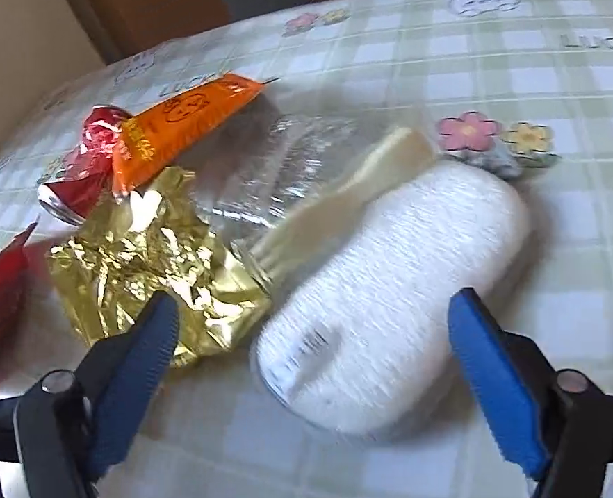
- Where along the depth axis is the crumpled gold foil wrapper near column 148, row 268, counting from the camera, in cm?
- Approximately 23.9 cm.
- For this image, determine the depth of the spot at column 580, row 294. Report lengths in cm.
- Approximately 16.6 cm.
- How far away does the orange packet near column 182, row 129 sit from the point where this was shot, in cm?
- Approximately 25.5 cm.
- Estimate how far from the lens the spot at column 363, row 118 is. Report lengths in cm.
- Approximately 29.0 cm.
